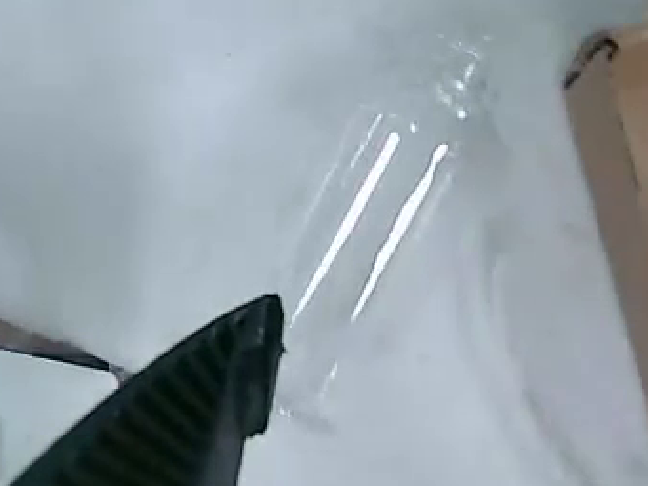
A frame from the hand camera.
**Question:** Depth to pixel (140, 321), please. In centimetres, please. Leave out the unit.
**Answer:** 27

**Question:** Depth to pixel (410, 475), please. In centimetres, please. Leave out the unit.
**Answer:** 26

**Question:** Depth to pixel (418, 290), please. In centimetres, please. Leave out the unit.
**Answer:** 26

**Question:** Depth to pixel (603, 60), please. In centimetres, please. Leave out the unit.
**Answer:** 22

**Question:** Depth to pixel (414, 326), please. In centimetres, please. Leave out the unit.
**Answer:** 26

